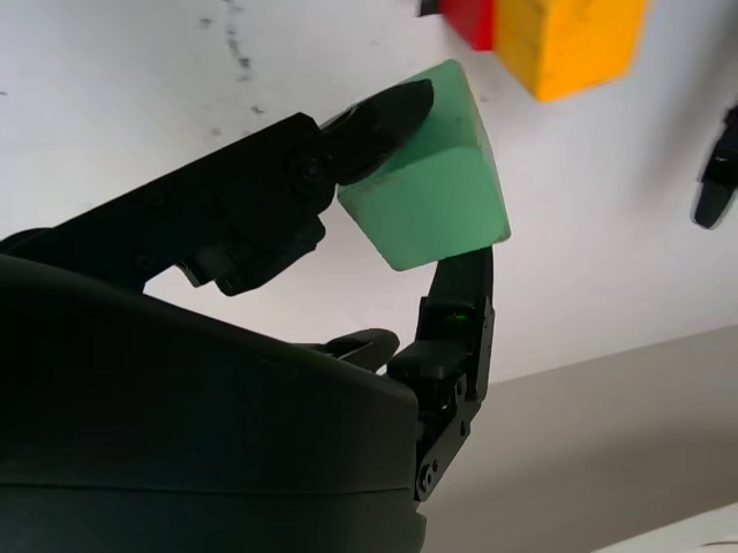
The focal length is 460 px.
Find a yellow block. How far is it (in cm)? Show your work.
Pixel: (562, 46)
Edge pixels: (496, 50), (634, 50)
Apparent span = 634 - 496 = 138 px
Actual span ~ 6.1 cm
Distance from the camera = focal length * actual span / apparent span = 460 * 6.1 / 138 = 20.3 cm
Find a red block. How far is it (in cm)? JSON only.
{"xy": [469, 16], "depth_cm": 22.6}
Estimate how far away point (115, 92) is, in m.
0.248
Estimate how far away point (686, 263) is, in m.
0.568
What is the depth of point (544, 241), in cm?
45.9
